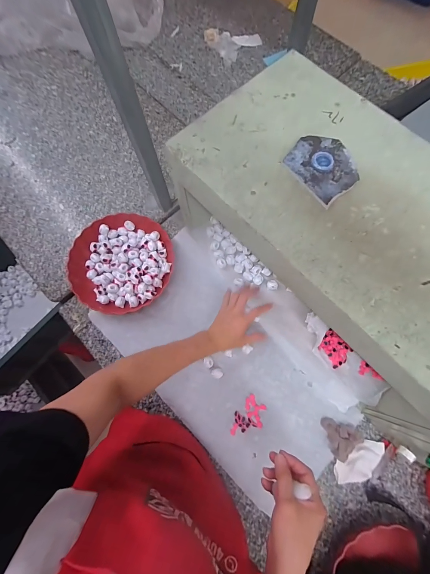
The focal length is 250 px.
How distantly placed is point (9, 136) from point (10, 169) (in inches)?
5.08

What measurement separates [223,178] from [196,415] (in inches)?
18.55

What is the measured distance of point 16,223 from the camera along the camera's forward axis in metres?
0.673

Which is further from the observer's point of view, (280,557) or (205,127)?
(205,127)

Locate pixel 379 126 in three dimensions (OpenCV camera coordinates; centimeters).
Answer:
(25.0, -24.4, 37.7)

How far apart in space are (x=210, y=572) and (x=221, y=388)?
1.177 ft

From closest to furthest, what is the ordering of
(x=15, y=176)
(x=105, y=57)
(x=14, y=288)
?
(x=105, y=57)
(x=15, y=176)
(x=14, y=288)

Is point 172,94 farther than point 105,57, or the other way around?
point 172,94

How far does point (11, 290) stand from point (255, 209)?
952mm

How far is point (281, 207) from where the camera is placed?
34.4cm

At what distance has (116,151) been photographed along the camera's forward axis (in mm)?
732

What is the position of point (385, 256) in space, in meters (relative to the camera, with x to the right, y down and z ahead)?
(0.219, -0.039, 0.320)

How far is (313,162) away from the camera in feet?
1.151

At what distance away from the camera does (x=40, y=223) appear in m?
0.674

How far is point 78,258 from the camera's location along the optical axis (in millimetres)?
599

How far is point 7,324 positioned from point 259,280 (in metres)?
0.883

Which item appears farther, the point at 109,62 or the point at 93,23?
the point at 109,62

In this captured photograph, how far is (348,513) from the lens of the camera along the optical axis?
1.596 ft

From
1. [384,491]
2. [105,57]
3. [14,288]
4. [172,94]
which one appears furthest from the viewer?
[14,288]

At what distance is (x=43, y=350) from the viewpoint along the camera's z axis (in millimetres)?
786

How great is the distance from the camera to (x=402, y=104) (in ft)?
2.087

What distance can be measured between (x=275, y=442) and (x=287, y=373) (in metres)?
0.144

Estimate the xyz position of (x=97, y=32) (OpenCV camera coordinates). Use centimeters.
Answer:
(-14.1, -30.6, 30.0)
